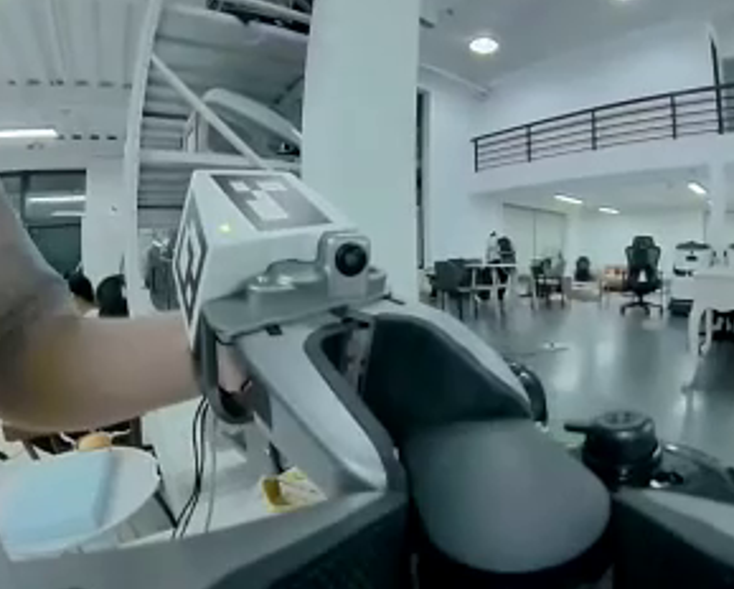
<question>Is the camera more than 0.5 metres away from pixel [219, 151]? (yes/no)</question>
<answer>yes</answer>
<question>distance camera pixel [646, 351]
Report lengths in metres.</question>
<answer>about 2.64 metres</answer>
<question>What's the depth of pixel [633, 112] in this frame (metres)?</question>
<answer>about 4.85 metres</answer>
